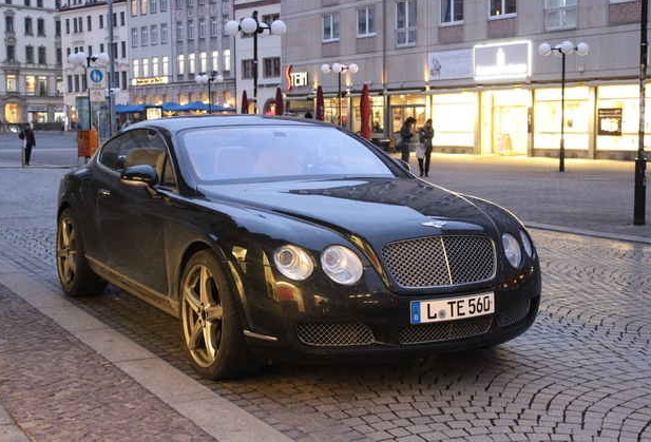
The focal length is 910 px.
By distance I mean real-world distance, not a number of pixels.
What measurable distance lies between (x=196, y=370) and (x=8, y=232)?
26.0 ft

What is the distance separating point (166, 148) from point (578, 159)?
32.0 meters

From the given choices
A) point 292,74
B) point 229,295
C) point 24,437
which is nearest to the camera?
point 24,437

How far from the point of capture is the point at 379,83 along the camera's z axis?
4645 centimetres

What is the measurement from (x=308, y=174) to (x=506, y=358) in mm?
1762

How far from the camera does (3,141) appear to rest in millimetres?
71495

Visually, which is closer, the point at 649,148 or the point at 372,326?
the point at 372,326

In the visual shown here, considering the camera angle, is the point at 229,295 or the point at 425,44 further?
the point at 425,44

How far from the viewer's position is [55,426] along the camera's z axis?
437 cm

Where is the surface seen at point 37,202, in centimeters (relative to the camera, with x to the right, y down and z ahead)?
(-547, -36, 1737)

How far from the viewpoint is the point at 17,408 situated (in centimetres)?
465

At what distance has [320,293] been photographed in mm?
4679

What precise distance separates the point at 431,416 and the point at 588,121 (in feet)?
110

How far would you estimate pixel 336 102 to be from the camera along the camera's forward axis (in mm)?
50298

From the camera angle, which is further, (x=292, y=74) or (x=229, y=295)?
(x=292, y=74)

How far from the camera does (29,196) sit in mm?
18729

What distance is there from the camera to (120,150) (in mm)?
7250

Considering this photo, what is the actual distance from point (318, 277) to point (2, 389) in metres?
1.86

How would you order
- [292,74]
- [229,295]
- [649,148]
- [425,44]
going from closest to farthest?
[229,295] → [649,148] → [425,44] → [292,74]

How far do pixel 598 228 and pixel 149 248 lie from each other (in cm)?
871

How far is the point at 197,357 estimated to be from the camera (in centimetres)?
532

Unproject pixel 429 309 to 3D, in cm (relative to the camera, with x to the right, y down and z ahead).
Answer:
(54, 46, 476)

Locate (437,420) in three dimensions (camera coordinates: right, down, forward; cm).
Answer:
(55, 97, 445)
